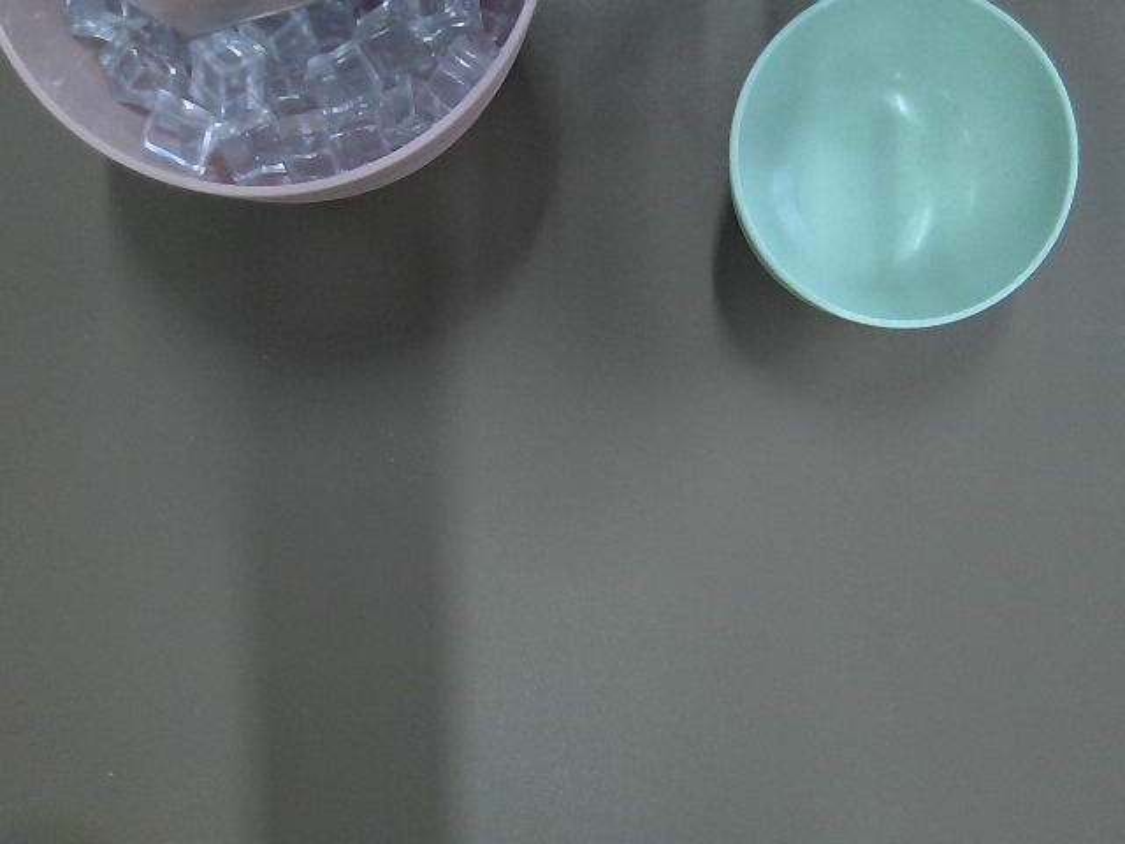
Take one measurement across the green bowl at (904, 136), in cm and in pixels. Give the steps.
Actual size ≈ 13.3 cm
Edge pixels: (732, 163), (1076, 163)
Size in pixels = 1076 − 732 = 344 px
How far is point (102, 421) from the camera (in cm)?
36.5
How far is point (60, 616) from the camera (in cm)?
36.5
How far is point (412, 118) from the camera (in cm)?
31.1
